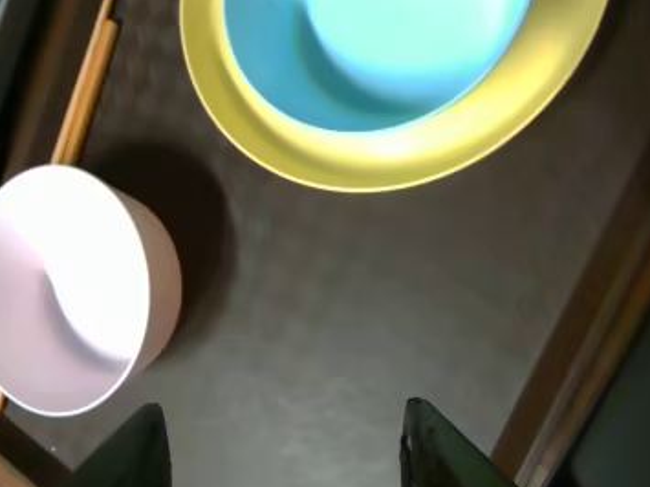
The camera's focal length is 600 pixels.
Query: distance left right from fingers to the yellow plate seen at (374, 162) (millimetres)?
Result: 42 right
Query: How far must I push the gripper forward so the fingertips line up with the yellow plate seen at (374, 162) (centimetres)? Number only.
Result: 17
